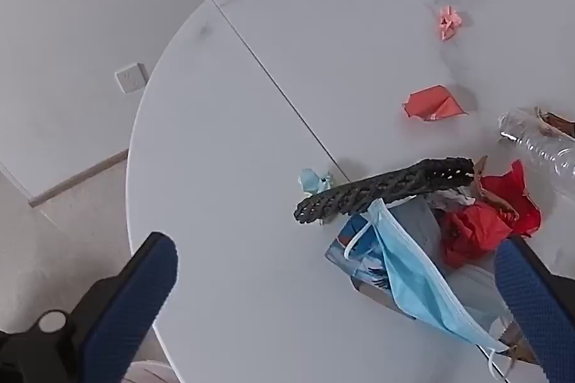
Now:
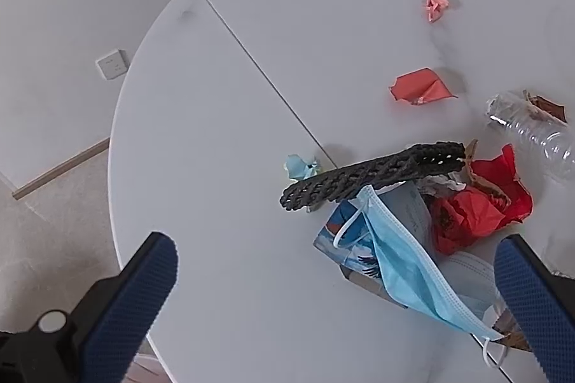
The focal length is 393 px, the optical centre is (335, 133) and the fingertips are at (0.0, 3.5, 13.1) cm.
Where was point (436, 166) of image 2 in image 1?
[444, 180]
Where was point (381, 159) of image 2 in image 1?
[391, 173]
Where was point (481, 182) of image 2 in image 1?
[490, 197]
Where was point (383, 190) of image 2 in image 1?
[394, 204]
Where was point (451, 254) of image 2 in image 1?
[459, 267]
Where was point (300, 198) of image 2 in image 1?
[313, 212]
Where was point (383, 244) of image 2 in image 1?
[393, 256]
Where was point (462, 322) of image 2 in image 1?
[468, 333]
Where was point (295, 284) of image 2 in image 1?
[306, 295]
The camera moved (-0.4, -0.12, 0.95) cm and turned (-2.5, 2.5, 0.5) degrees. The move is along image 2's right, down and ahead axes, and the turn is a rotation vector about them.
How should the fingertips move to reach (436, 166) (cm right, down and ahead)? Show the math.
In image 1: (444, 180)
Lens distortion: too large to triangulate
Depth ≈ 28.6 cm
Right of the camera ≈ 7.5 cm
Down from the camera ≈ 2.5 cm
Offset = (right, down, depth) - fingertips = (7.5, 2.5, 28.6) - (0.0, 3.5, 13.1) = (7.5, -1.0, 15.5) cm
Between the fingers? no
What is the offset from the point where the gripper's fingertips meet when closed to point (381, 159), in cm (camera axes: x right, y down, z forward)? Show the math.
In image 1: (391, 173)
Lens distortion: small
Corrected for the turn = (391, 173) rotated by (2.5, -2.5, -0.5) degrees = (374, 155)
Shift in x = 374 - 381 = -7 px, too small to triangulate
Depth ≈ 28.3 cm
Right of the camera = (x - centre x) × depth / focal length = (381 - 335) × 28.3 / 393 = 3.3 cm
Down from the camera = (y - centre y) × depth / focal length = (159 - 133) × 28.3 / 393 = 1.9 cm
Offset = (right, down, depth) - fingertips = (3.3, 1.9, 28.3) - (0.0, 3.5, 13.1) = (3.3, -1.6, 15.2) cm
Between the fingers? no
